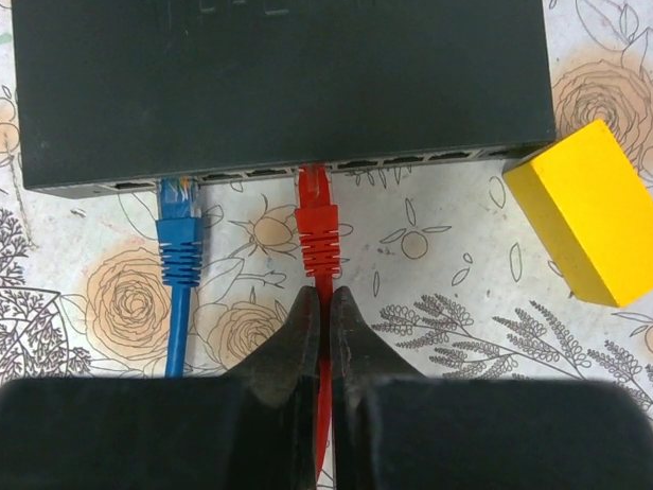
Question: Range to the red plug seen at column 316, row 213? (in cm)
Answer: About 13.8 cm.

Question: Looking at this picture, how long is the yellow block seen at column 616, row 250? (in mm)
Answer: About 49 mm.

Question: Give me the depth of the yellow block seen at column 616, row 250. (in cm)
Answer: About 13.0 cm.

